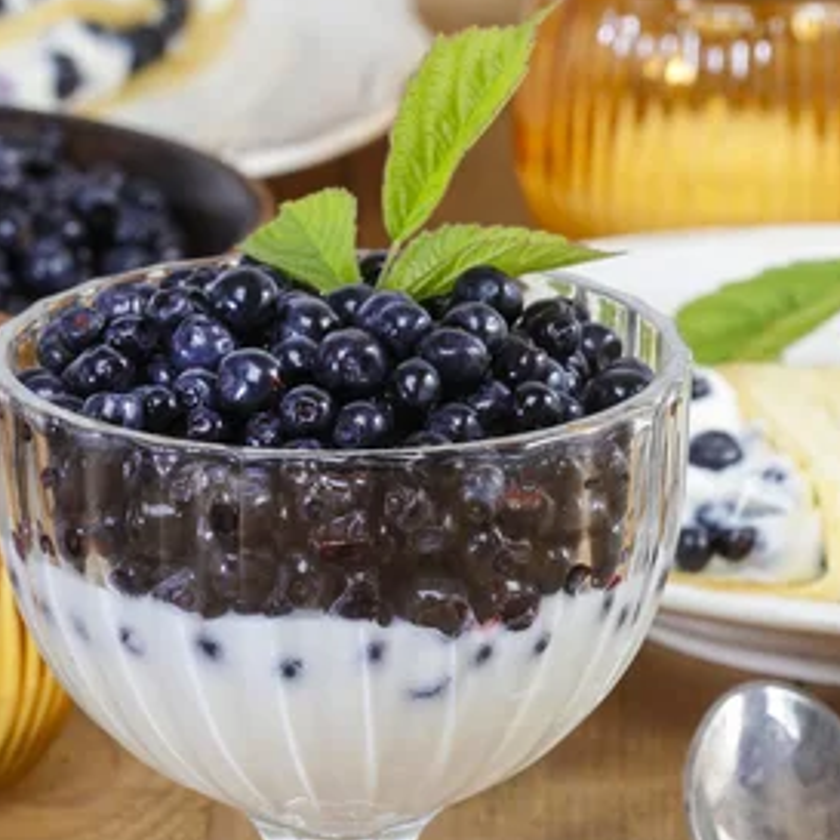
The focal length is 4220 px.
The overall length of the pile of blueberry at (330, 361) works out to 82 millimeters.
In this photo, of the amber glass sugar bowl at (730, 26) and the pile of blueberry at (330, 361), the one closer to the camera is the pile of blueberry.
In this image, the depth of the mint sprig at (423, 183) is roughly 589 millimeters.
